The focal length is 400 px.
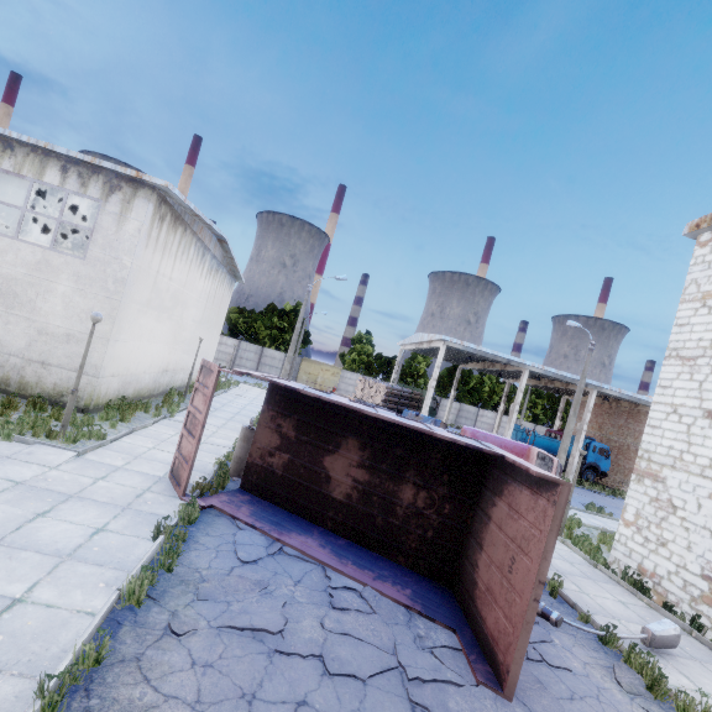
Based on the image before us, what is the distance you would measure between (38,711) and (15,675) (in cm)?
63

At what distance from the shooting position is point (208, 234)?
20187mm

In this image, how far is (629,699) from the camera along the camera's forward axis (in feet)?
20.5

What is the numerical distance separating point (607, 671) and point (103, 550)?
872cm

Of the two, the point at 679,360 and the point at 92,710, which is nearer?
the point at 92,710

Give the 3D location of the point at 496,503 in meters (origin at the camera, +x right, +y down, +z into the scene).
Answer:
(2.51, 2.67, 7.09)

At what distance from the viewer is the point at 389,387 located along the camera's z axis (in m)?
31.3

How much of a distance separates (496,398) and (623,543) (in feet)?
175

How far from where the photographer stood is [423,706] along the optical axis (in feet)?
15.8

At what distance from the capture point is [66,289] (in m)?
12.8

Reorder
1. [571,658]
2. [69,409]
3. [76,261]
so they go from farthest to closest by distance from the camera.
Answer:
[76,261]
[69,409]
[571,658]

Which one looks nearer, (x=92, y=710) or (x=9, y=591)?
(x=92, y=710)

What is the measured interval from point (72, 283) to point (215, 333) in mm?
14835

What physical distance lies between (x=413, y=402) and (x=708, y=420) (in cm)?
2360

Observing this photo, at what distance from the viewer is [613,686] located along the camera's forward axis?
254 inches

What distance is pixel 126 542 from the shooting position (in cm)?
649

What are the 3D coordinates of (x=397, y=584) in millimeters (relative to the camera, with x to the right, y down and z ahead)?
(778, 4372, 7464)

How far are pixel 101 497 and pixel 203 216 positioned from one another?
12.9m

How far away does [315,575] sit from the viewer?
717cm

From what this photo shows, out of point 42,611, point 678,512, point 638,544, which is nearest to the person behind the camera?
point 42,611

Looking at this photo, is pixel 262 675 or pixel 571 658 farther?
pixel 571 658

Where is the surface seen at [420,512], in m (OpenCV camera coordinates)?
(1.36, 3.32, 8.30)

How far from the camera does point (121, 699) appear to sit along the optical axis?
3826 millimetres
